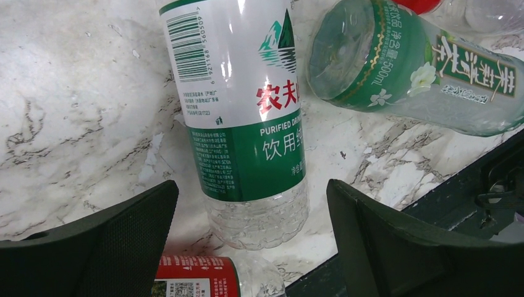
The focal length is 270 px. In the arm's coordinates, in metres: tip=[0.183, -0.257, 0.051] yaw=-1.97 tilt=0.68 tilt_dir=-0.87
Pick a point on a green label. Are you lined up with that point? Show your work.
Green label: at (249, 161)
Going straight down, the gripper lands at: (251, 185)
Error right in the image ≈ -0.007 m
Error up in the image ≈ 0.021 m
Image right, in the arm's axes = (cos(yaw), sin(yaw)) = (cos(-1.97), sin(-1.97)) = (-0.389, -0.921)
Image up, in the arm's axes = (-sin(yaw), cos(yaw)) = (0.921, -0.389)
Move = error right × image right + error up × image up = -0.007 × (-0.389, -0.921) + 0.021 × (0.921, -0.389) = (0.022, -0.002) m
Goal = tip + move = (0.183, -0.257) + (0.022, -0.002) = (0.205, -0.259) m
Distance to move = √(0.022² + (-0.002)²) = 0.022 m
Lined up (within 0.02 m)? 0.022 ≥ 0.02, so no
